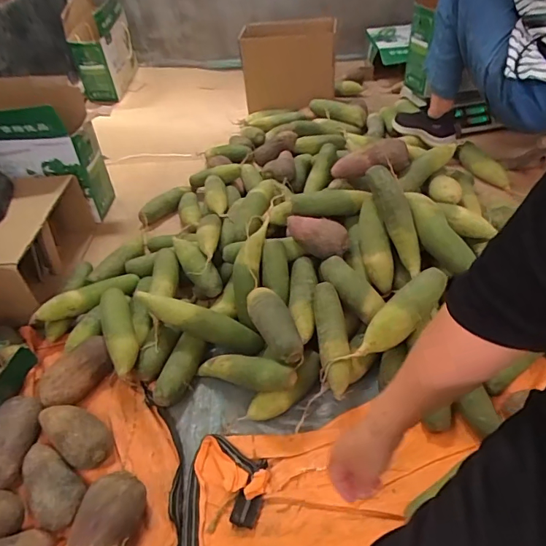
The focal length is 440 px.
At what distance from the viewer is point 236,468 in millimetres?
684

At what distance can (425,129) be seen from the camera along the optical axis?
1372 millimetres

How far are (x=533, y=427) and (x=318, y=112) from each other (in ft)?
4.562

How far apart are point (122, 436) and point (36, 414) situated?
148mm

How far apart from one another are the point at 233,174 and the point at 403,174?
0.491 meters

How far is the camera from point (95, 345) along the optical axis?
2.724 ft

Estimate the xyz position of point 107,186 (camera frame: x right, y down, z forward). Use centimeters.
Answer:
(-49.0, -25.6, 129.5)

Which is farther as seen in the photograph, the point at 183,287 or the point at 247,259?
the point at 183,287

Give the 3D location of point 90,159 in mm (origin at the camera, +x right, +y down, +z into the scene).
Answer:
(-483, -301, 1159)

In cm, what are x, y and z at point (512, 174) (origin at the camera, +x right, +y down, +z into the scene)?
(71.0, -29.3, 129.4)

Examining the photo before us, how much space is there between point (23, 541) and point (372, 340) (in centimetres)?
57.3

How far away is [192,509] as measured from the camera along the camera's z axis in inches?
25.87

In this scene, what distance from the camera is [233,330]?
844 mm

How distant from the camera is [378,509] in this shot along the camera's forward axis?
24.95 inches

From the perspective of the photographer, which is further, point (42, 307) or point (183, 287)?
point (183, 287)

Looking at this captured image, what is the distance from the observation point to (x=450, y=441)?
27.38 inches

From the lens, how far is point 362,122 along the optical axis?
1558 mm

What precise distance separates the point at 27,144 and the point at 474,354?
1.133m

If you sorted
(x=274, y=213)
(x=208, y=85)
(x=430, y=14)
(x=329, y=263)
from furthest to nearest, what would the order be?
1. (x=208, y=85)
2. (x=430, y=14)
3. (x=274, y=213)
4. (x=329, y=263)

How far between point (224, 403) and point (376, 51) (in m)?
1.742

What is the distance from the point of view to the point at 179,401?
0.784 metres

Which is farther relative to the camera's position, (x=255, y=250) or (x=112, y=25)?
(x=112, y=25)

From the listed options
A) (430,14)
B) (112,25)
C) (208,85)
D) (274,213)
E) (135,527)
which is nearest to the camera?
(135,527)
